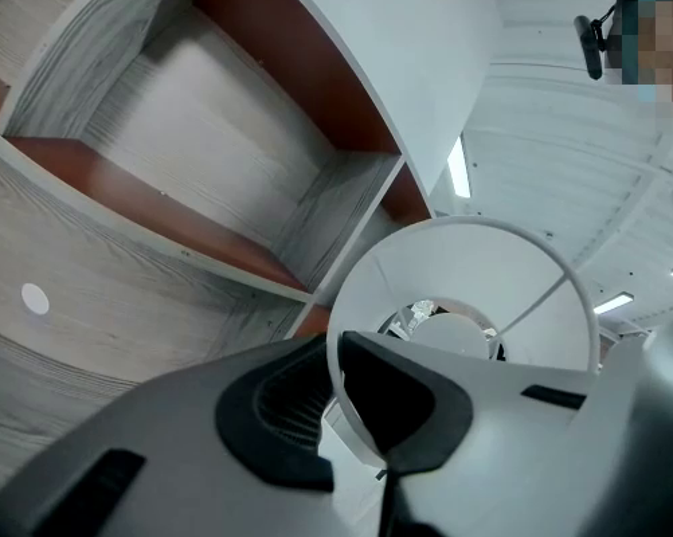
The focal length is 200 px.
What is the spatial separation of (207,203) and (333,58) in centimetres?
22.1

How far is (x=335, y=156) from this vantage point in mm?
301

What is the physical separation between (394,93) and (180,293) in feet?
1.705

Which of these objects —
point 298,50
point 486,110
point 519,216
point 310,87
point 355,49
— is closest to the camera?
point 298,50

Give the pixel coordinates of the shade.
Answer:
(465, 287)

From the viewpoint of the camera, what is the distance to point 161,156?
162 millimetres

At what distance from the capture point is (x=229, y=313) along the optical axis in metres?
0.319

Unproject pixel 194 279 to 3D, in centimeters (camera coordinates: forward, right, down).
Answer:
(25.8, -20.4, 2.2)

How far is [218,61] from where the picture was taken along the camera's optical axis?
139 mm

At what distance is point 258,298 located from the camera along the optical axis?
11.61 inches

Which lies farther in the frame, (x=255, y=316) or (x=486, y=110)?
(x=486, y=110)

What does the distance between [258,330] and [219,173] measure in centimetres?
21.5

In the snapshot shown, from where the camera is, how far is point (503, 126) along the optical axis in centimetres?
129.7

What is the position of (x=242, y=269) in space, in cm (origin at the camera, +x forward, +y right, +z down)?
(16.6, -8.1, 0.2)

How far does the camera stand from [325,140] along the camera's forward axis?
283mm

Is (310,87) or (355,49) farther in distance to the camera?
(355,49)

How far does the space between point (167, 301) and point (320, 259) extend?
23.3cm

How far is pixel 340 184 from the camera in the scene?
27.0cm
